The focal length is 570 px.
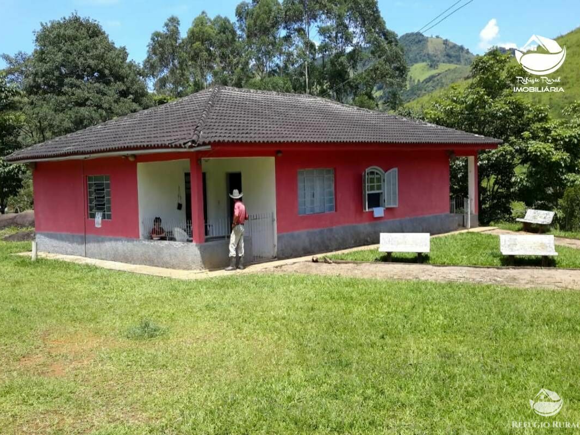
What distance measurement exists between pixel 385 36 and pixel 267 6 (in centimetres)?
875

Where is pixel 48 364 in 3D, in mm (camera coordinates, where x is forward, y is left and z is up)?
(6123, 2628, -1598)

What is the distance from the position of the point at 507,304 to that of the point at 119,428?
5.55 m

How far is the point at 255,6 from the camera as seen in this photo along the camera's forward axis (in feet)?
141

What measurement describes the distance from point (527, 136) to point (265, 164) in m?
11.2

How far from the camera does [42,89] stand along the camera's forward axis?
28.3m

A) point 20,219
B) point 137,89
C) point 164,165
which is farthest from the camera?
point 137,89

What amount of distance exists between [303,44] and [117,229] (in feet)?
93.9

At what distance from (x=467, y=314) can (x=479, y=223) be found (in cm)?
1463

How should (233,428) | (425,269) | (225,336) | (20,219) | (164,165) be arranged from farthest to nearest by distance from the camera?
(20,219)
(164,165)
(425,269)
(225,336)
(233,428)

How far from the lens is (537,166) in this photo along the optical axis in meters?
19.8

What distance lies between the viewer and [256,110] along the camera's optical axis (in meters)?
14.9

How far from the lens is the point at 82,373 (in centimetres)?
580

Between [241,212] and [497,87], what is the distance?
1367cm

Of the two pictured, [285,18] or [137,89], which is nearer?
[137,89]

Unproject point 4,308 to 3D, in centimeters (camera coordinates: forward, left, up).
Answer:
(865, 439, -140)

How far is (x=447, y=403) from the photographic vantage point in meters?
4.80

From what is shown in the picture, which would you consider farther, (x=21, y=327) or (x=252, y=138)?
(x=252, y=138)

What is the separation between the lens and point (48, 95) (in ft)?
90.7

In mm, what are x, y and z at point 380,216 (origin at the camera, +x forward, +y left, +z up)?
(15855, -2534, 38)

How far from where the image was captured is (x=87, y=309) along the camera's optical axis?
8593 mm

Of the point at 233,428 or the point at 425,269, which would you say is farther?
the point at 425,269

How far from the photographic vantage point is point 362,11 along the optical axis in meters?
38.1
